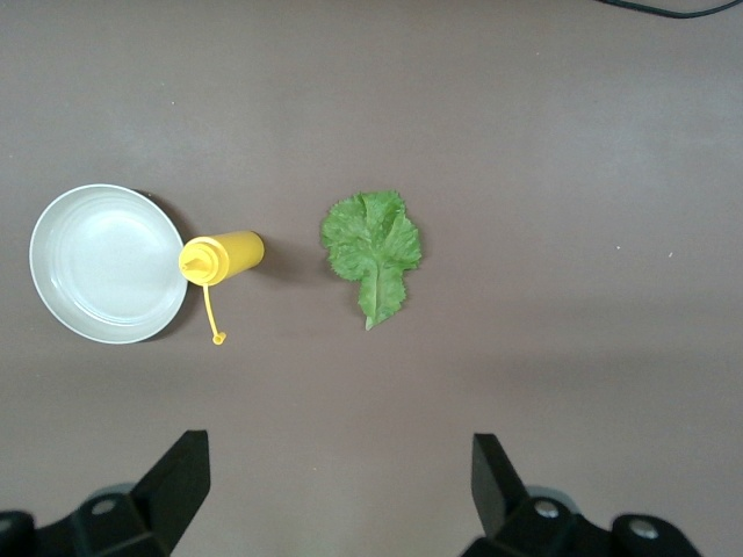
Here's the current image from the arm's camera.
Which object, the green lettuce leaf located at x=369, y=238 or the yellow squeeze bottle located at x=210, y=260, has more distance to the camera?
The green lettuce leaf.

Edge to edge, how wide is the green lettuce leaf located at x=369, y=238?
11 cm.

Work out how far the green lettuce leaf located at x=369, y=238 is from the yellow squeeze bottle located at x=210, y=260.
20 cm.

